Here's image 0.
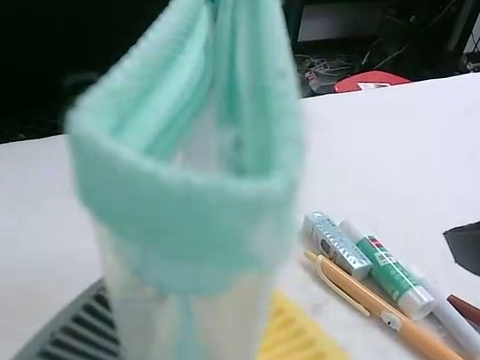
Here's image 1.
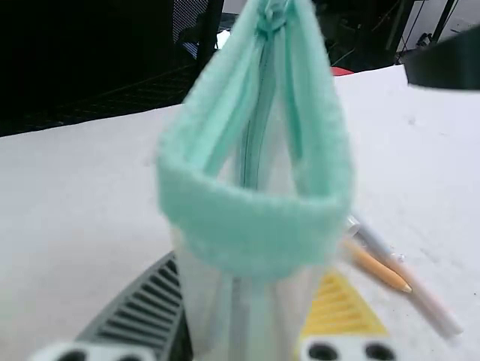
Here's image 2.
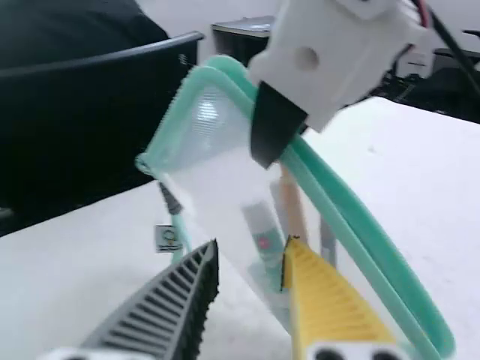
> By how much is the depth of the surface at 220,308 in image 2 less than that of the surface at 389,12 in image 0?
2367 millimeters
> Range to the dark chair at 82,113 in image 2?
677 millimeters
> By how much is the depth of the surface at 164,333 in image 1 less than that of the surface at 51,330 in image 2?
227 millimeters
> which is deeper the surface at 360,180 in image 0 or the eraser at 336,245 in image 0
the surface at 360,180 in image 0
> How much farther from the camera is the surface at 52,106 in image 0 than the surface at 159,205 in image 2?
117 millimeters
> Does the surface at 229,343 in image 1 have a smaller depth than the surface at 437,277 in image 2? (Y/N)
Y
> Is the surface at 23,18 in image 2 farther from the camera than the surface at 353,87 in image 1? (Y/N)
Y
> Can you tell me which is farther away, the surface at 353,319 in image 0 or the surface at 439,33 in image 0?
the surface at 439,33 in image 0
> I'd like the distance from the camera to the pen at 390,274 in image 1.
286 millimeters
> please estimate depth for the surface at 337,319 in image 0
294 millimeters
